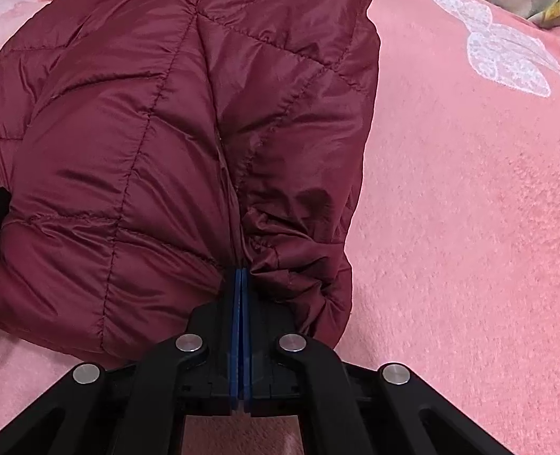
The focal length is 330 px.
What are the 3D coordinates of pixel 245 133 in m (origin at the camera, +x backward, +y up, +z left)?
(-0.112, 0.033, 0.012)

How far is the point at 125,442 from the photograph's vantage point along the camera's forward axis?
0.147 feet

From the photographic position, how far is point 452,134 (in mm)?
197

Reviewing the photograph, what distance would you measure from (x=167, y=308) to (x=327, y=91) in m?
0.091

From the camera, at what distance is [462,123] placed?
0.671 ft

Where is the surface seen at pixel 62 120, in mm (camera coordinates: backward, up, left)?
(-102, 40, 83)

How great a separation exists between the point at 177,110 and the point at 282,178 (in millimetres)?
44

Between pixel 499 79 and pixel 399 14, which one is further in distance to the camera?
pixel 399 14

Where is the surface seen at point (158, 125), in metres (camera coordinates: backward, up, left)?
(-0.105, 0.035, 0.042)

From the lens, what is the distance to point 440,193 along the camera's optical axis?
0.164 meters

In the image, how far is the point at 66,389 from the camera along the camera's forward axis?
0.179 ft

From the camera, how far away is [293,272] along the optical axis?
4.16 inches

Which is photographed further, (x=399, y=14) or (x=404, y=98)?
(x=399, y=14)

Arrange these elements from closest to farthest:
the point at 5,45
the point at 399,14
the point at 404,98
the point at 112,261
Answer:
1. the point at 112,261
2. the point at 5,45
3. the point at 404,98
4. the point at 399,14

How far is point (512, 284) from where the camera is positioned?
0.424ft

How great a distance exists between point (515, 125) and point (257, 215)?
233 mm

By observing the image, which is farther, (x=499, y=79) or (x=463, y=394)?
(x=499, y=79)

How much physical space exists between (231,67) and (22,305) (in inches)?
4.66

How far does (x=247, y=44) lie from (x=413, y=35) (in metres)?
0.253

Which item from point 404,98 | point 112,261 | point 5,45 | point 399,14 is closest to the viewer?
point 112,261

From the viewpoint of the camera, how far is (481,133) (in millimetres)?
199

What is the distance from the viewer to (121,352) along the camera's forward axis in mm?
96

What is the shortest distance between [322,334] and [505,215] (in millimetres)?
130
